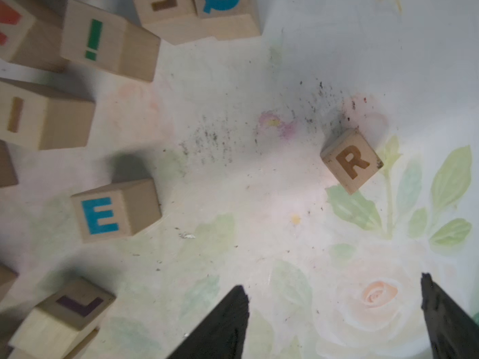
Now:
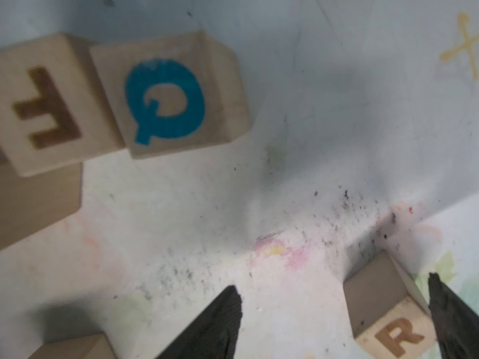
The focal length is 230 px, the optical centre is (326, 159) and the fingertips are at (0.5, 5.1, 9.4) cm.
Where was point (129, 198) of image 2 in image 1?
[183, 77]
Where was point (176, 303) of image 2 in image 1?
[204, 159]
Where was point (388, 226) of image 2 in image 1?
[350, 111]
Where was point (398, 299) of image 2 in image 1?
[350, 133]
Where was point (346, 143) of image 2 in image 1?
[320, 49]
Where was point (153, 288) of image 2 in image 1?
[190, 146]
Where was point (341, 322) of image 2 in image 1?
[319, 187]
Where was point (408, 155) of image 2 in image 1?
[360, 60]
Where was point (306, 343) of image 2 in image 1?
[293, 204]
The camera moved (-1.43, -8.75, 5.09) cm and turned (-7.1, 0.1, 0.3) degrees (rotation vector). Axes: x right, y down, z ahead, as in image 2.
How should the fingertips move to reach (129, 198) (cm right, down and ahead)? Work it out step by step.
In image 1: (183, 77)
Lens distortion: small
With the camera's turn undone = (183, 77) rotated by (7.1, -0.1, -0.3) degrees = (174, 44)
Parallax in y = 44 - 198 = -154 px
Pixels from centre = 44 - 159 = -115 px
Depth = (focal length × move down - pixels from centre × move ahead) / parallax = (230 × (-8.75) - (-115) × 5.09) / (-154) = (-2012.5 - (-585.35)) / (-154) = -1427.15 / (-154) = 9.3 cm
Right of the camera = (x - centre x) × depth / focal length = (129 - 326) × 9.3 / 230 = -8.0 cm
Down from the camera = (y - centre y) × depth / focal length = (198 - 159) × 9.3 / 230 = 1.6 cm
From the fingertips = (right, down, depth) - fingertips = (-8.0, 1.6, 9.3) - (0.5, 5.1, 9.4) = (-8.5, -3.5, -0.1) cm
Would the fingertips close on that exact spot? no
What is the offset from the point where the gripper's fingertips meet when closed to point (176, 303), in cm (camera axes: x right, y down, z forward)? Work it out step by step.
In image 1: (204, 159)
Lens distortion: small
With the camera's turn undone = (204, 159) rotated by (7.1, -0.1, -0.3) degrees = (202, 131)
Parallax in y = 131 - 303 = -172 px
Pixels from centre = 131 - 159 = -28 px
Depth = (focal length × move down - pixels from centre × move ahead) / parallax = (230 × (-8.75) - (-28) × 5.09) / (-172) = (-2012.5 - (-142.52)) / (-172) = -1869.98 / (-172) = 10.9 cm
Right of the camera ≈ -7.2 cm
Down from the camera ≈ 6.4 cm
From the fingertips = (right, down, depth) - fingertips = (-7.2, 6.4, 10.9) - (0.5, 5.1, 9.4) = (-7.7, 1.3, 1.5) cm
Would the fingertips close on that exact spot? no
